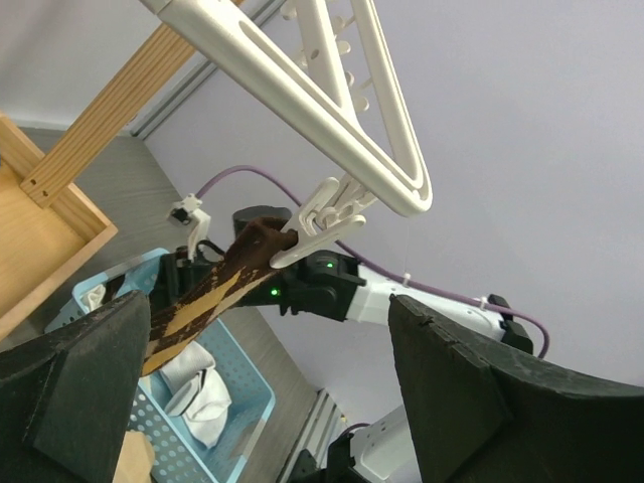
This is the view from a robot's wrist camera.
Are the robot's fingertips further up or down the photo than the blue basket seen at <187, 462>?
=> up
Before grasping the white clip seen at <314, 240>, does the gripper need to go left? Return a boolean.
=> false
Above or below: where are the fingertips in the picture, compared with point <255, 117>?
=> below
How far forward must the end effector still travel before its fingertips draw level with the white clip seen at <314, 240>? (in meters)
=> approx. 0.059 m
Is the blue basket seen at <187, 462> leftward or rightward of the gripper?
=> left
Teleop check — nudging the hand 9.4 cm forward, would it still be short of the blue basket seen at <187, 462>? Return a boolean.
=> false
